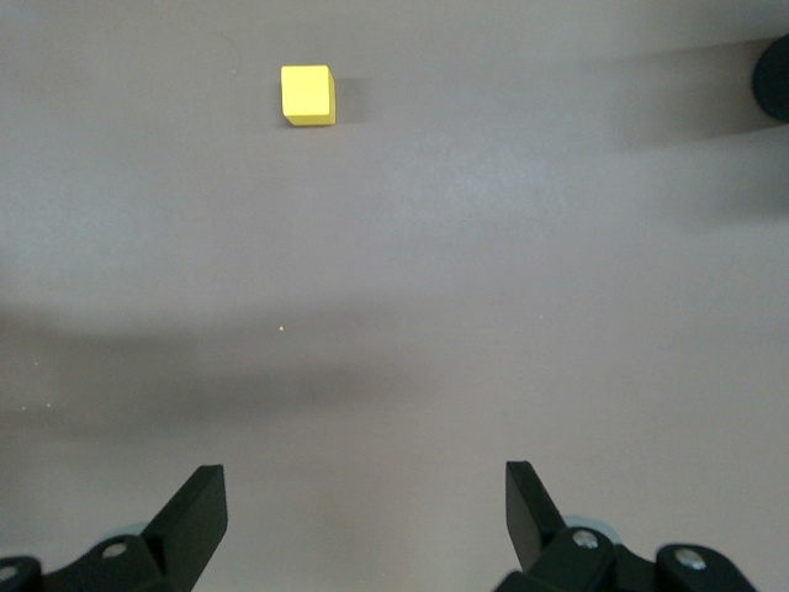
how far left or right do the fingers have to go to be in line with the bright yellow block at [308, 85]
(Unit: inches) 3.0 in to the left, roughly.
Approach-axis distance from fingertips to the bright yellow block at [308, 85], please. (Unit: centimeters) I'd say 35.1 cm.
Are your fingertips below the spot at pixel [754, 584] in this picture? No.
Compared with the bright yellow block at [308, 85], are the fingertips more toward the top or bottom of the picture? The fingertips are closer to the bottom edge than the bright yellow block at [308, 85].
